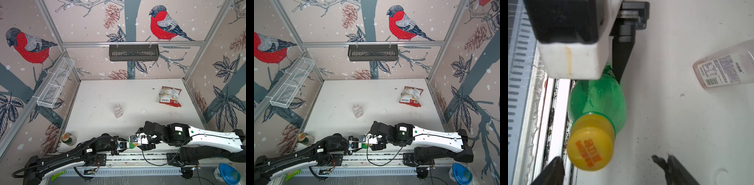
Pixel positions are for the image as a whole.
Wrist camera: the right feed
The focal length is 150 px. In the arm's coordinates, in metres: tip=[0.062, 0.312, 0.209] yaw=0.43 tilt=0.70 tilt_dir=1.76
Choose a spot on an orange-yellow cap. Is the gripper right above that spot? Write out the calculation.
Orange-yellow cap: at (589, 150)
Spot straight below the gripper: (594, 129)
Error right in the picture ≈ -0.017 m
Error up in the picture ≈ 0.009 m, ignoring height (the point only appears below the landing spot because of the viewpoint)
Picture right, in the arm's axes = (cos(yaw), sin(yaw)) = (cos(0.43), sin(0.43)) = (0.909, 0.417)
Picture up, in the arm's axes = (-sin(yaw), cos(yaw)) = (-0.417, 0.909)
Move = error right · picture right + error up · picture up = -0.017 · (0.909, 0.417) + 0.009 · (-0.417, 0.909) = (-0.019, 0.001) m
Goal = tip + move = (0.062, 0.312) + (-0.019, 0.001) = (0.043, 0.313) m
Distance to move = √((-0.019)² + 0.001²) = 0.019 m
Lined up (within 0.02 m)? 0.019 < 0.02, so yes
